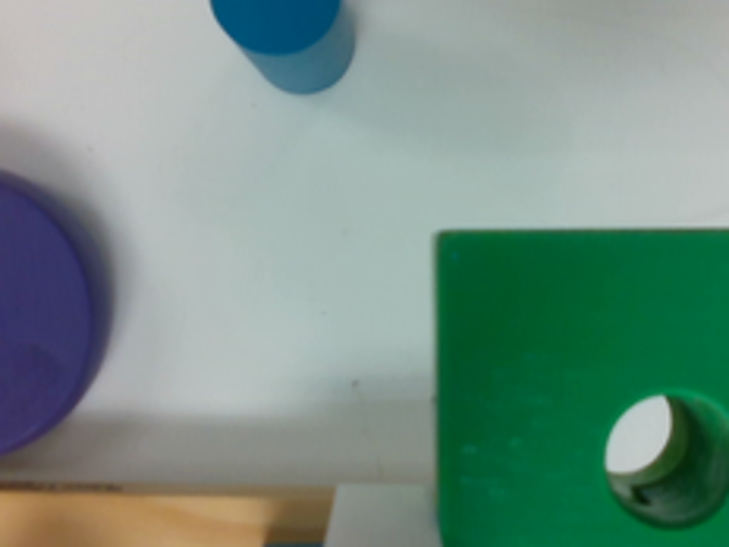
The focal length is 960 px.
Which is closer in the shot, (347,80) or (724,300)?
(724,300)

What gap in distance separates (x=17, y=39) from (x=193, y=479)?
131 millimetres

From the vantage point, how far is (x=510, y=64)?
268 millimetres

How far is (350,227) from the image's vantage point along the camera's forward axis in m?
0.272

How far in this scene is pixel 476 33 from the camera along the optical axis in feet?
0.879

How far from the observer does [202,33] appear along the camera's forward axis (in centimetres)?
27.0

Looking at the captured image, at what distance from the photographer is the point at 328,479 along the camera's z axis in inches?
10.86

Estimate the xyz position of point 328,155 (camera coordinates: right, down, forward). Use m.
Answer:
(-0.010, -0.033, 0.271)

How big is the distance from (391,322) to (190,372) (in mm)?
58

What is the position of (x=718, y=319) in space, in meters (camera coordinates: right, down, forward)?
(0.039, 0.005, 0.105)

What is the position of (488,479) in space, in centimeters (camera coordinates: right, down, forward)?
(1.4, 2.3, 10.7)

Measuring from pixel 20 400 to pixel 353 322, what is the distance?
9.0 centimetres

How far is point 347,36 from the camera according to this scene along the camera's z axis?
0.242 m

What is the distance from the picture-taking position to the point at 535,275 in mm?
105

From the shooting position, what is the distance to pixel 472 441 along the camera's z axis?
0.107 meters

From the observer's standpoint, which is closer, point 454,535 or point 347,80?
point 454,535

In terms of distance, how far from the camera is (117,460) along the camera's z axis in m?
0.277

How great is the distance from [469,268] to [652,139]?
0.590 feet

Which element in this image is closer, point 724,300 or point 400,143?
point 724,300

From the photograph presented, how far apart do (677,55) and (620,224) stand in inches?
1.96

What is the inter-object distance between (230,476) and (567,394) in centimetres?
18.6
